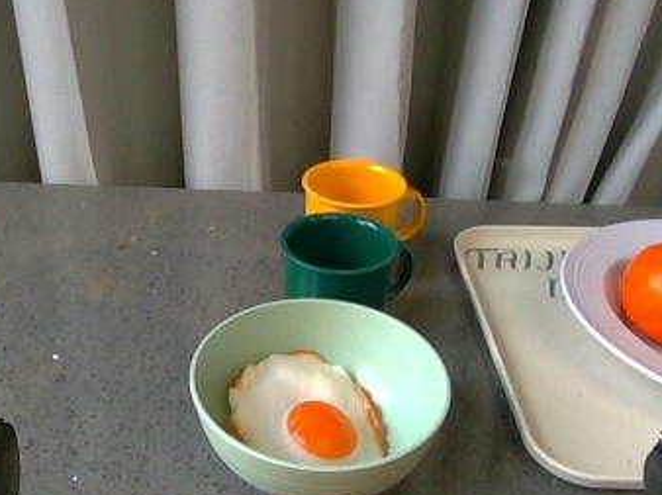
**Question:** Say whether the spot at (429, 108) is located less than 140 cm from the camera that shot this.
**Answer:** yes

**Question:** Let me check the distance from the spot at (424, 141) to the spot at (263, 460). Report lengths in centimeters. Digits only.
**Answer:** 43.3

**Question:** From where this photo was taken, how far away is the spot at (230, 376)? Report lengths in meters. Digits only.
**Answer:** 0.420

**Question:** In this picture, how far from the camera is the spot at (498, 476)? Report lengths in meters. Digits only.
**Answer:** 0.419

